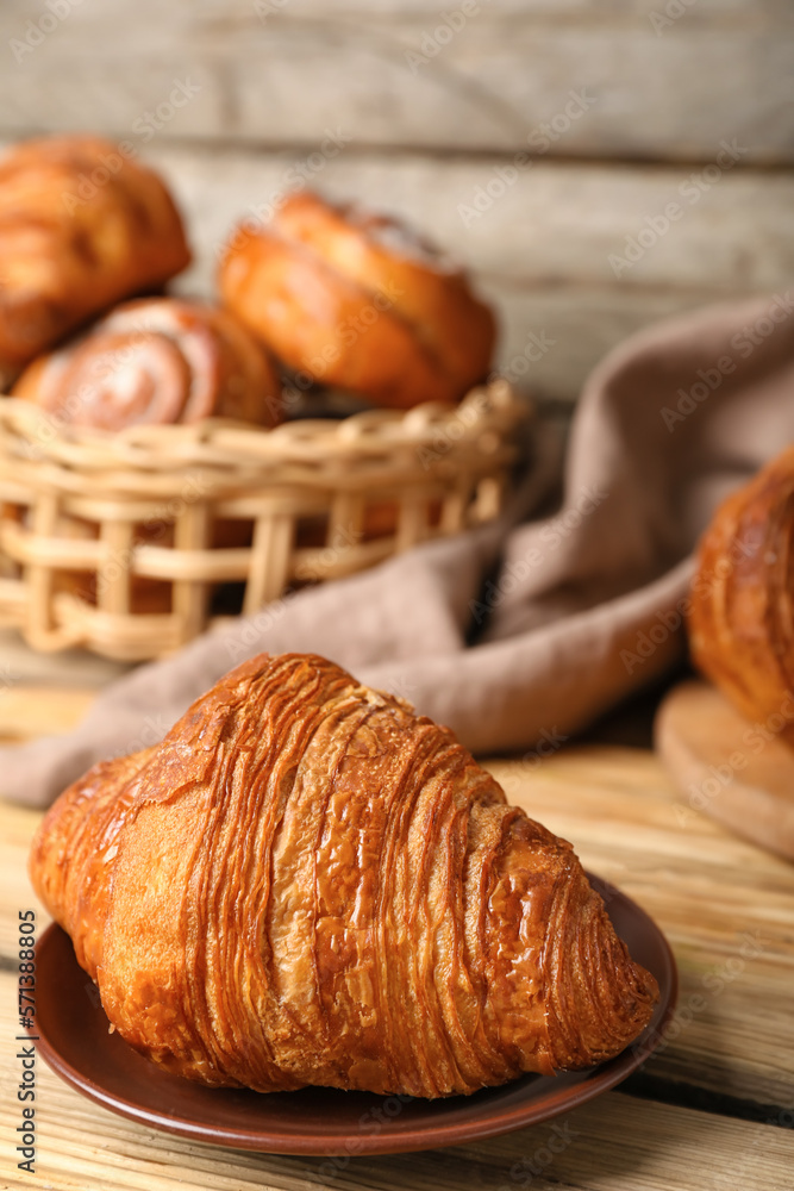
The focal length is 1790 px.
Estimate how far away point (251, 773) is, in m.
0.45
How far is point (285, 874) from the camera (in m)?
0.45
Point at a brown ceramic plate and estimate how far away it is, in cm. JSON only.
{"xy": [317, 1107], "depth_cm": 44.7}
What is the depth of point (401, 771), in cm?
46.1
